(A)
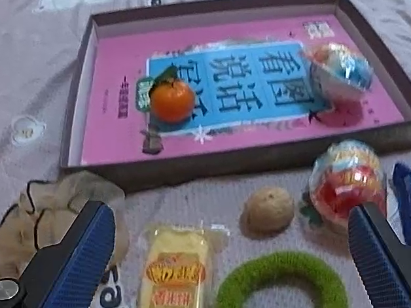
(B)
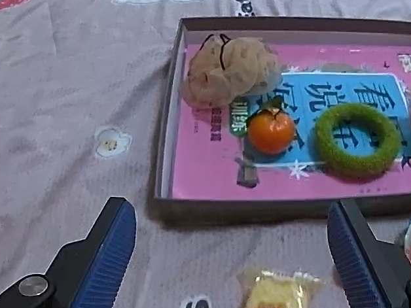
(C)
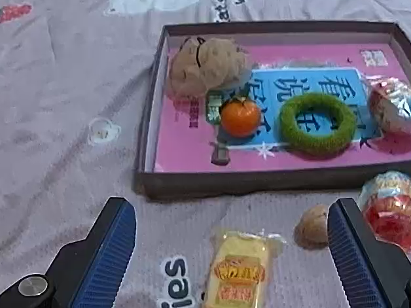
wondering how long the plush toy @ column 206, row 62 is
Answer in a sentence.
The real-world length of the plush toy @ column 206, row 62 comes to approximately 9.1 centimetres.
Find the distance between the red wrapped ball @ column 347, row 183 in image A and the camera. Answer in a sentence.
The camera sees the red wrapped ball @ column 347, row 183 in image A at a depth of 24.1 centimetres.
